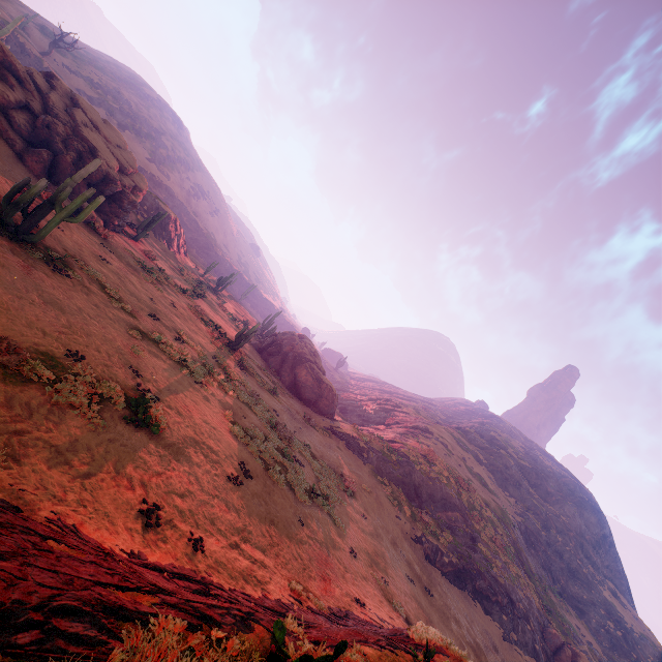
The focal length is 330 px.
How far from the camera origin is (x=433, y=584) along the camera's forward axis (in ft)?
68.1

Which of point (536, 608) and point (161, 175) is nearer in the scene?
point (536, 608)

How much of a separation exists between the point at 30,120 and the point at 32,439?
2228cm

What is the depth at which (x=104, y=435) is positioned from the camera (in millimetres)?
7652

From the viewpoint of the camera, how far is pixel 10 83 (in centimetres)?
1836

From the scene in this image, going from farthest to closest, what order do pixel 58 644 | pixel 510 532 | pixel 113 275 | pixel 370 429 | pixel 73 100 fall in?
pixel 370 429 → pixel 510 532 → pixel 73 100 → pixel 113 275 → pixel 58 644

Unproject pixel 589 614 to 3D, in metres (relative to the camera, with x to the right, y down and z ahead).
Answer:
(30.24, 33.27, 38.78)

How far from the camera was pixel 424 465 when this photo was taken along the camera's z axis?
32688mm

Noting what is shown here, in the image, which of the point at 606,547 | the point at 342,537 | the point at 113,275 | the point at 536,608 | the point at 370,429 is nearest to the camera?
the point at 342,537

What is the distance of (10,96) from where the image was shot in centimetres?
1789

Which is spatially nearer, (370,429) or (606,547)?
(370,429)

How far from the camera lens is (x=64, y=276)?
40.1 feet

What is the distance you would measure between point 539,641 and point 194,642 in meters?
36.0

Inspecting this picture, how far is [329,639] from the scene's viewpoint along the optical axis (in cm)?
485

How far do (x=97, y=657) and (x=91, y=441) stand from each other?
622 cm

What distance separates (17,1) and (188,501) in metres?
100

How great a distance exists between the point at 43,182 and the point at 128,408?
323 inches

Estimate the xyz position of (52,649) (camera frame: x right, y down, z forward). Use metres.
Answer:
(-1.85, 2.11, 2.19)

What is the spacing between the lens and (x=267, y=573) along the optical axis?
8195 mm

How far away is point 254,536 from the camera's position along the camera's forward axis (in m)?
9.39

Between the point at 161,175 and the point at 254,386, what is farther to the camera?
the point at 161,175

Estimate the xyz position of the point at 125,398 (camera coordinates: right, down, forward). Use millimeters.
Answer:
(-5854, 1932, 9438)

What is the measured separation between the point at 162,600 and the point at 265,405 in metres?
17.7
